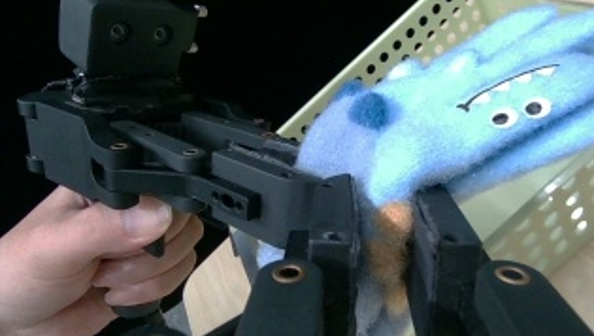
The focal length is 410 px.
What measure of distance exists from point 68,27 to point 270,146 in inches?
3.71

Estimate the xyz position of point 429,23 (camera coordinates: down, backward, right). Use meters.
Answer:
(-0.123, -0.343, 0.113)

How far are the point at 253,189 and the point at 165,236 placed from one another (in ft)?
0.244

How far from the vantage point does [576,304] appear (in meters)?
0.207

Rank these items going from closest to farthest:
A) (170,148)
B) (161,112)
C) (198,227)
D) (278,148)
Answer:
(170,148) → (278,148) → (161,112) → (198,227)

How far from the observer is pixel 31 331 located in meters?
0.197

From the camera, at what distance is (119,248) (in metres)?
0.161

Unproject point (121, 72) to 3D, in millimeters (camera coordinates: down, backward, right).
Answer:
(-41, -183, -74)

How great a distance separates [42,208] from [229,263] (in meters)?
0.238

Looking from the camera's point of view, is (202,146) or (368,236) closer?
(368,236)

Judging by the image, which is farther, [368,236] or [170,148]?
[170,148]

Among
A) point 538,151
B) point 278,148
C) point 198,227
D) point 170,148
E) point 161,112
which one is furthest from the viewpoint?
point 198,227

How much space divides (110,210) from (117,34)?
0.073m

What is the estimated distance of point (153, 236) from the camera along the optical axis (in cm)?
15.6

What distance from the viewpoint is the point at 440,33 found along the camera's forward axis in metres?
0.350

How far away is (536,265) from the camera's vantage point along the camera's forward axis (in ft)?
0.678

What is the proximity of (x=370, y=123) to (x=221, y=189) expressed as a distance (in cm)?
5.0

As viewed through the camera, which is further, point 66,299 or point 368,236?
point 66,299

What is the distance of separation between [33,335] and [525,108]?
0.225 meters

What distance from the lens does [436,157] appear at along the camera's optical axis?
3.41 inches

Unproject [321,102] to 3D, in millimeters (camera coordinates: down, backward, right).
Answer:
(-54, -343, 21)

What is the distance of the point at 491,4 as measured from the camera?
344 millimetres

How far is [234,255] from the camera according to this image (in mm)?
411
